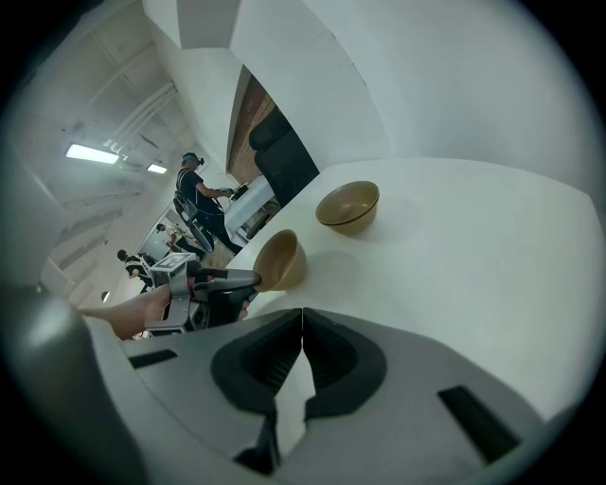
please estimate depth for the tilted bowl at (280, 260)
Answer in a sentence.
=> The scene depth at the tilted bowl at (280, 260) is 28.6 cm.
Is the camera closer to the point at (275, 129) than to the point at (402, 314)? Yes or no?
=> No
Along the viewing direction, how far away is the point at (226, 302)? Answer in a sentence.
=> From the lens, the point at (226, 302) is about 22.2 cm away.
